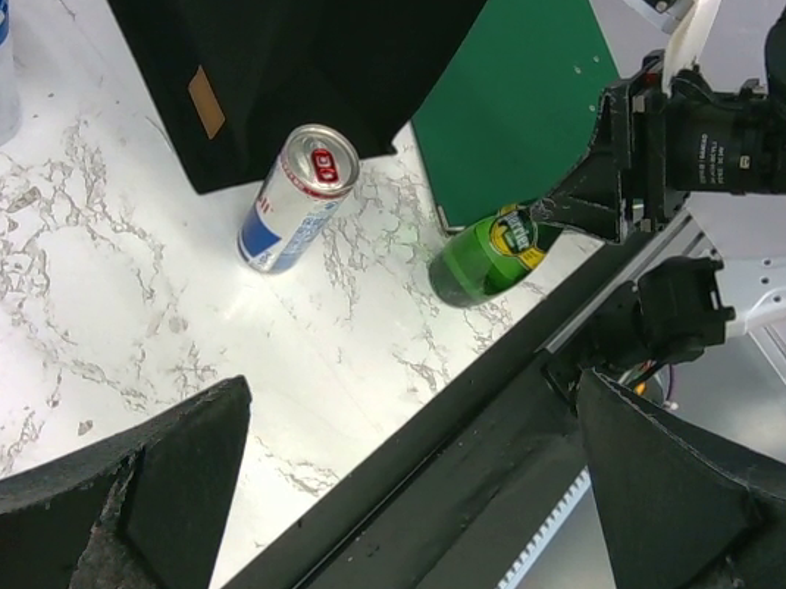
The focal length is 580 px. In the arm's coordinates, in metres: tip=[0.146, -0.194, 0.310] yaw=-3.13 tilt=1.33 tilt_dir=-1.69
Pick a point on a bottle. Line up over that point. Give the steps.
Bottle: pixel (485, 260)
Going straight down, the gripper lands at: (205, 502)
Offset right in the picture ~ 0.189 m
Offset up in the picture ~ 0.199 m
Picture right, in the arm's axes = (cos(yaw), sin(yaw)) = (cos(-3.13), sin(-3.13)) = (-1.000, -0.012)
Picture up, in the arm's axes = (-sin(yaw), cos(yaw)) = (0.012, -1.000)
Move = offset right * picture right + offset up * picture up = 0.189 * (-1.000, -0.012) + 0.199 * (0.012, -1.000) = (-0.187, -0.201) m
Target = tip + move = (0.146, -0.194) + (-0.187, -0.201) = (-0.041, -0.395) m
Length of the move = sqrt((-0.187)**2 + (-0.201)**2) = 0.275 m
Lined up before the move (within 0.02 m)? 0.275 >= 0.02, so no
